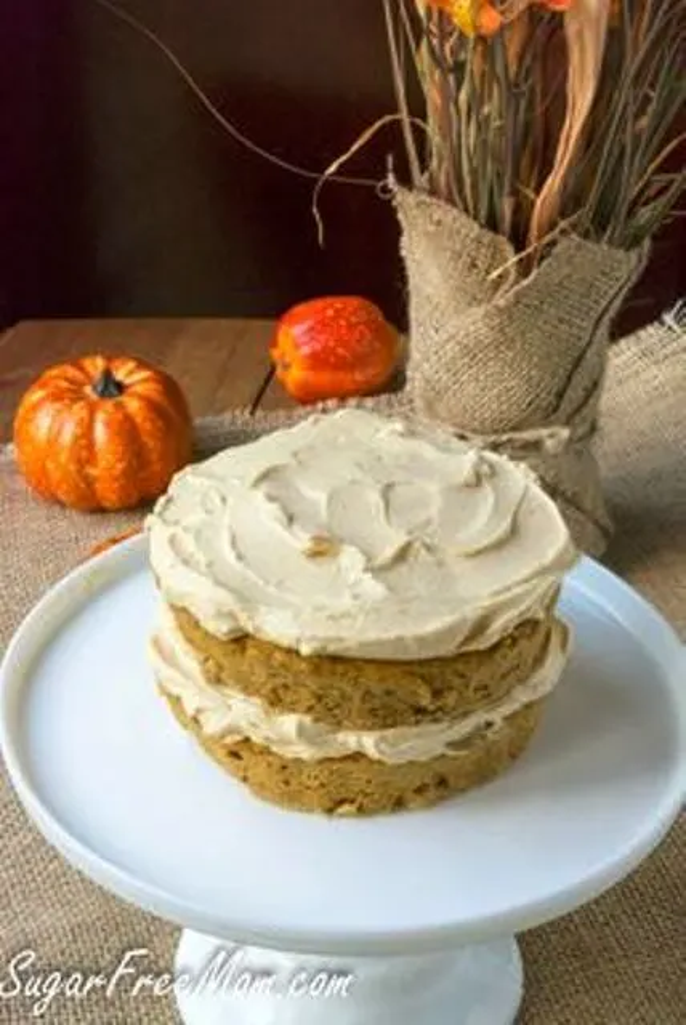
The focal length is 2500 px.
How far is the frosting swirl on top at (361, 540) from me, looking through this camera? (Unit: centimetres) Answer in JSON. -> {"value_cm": 85.8}
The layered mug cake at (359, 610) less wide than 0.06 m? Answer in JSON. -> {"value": false}
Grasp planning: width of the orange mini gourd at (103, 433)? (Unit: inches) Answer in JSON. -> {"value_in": 3.5}
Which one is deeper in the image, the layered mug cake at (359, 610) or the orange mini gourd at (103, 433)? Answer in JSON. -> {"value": "orange mini gourd"}
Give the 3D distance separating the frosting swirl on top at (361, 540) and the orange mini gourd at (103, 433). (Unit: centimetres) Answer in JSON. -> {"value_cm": 41.2}
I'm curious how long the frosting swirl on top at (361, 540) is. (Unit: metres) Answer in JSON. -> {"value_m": 0.146}
